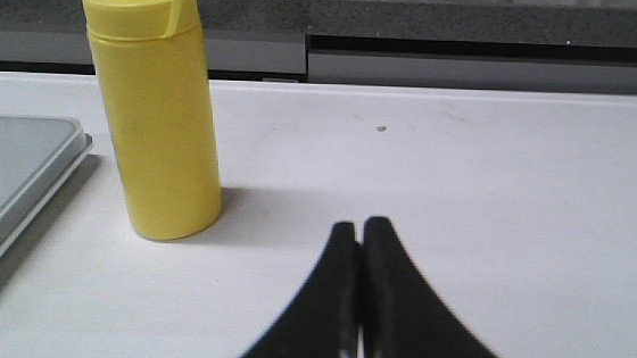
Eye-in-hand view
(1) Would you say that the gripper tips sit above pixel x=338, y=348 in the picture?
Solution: yes
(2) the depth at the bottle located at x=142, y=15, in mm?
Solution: 302
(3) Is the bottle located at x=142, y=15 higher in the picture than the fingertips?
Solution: yes
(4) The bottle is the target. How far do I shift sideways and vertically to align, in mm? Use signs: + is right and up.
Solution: -121, +12
